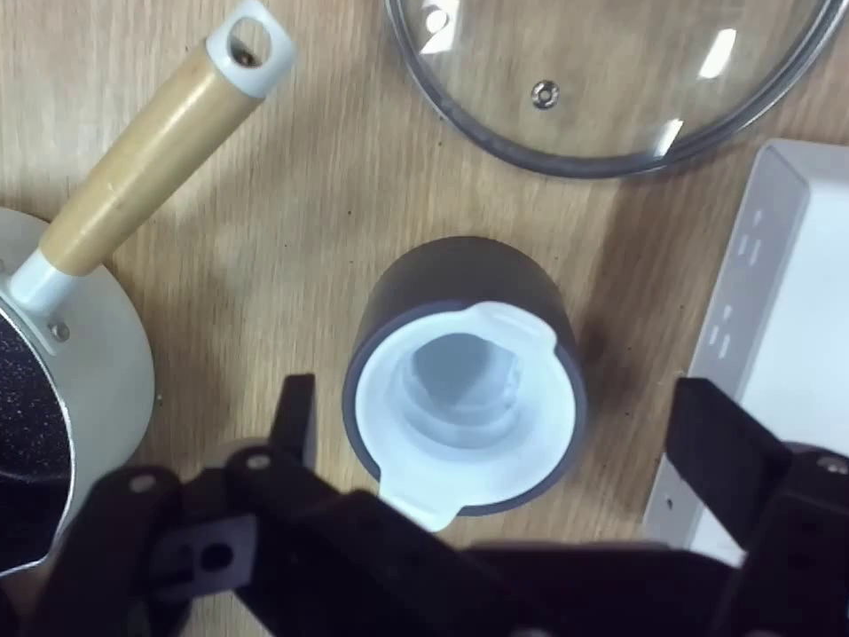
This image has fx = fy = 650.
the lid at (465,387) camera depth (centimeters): 29
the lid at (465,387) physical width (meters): 0.08
